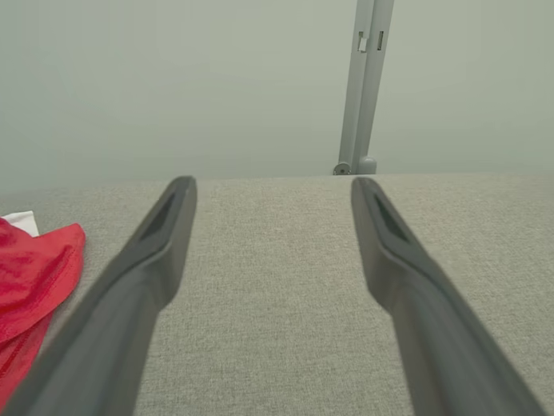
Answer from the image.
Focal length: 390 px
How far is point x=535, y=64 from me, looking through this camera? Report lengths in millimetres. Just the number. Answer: 756
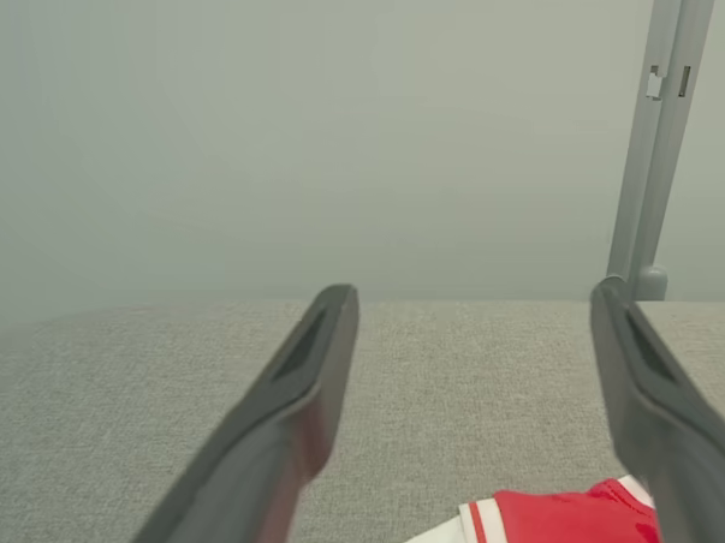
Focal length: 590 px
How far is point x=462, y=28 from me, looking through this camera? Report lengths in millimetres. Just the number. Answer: 609
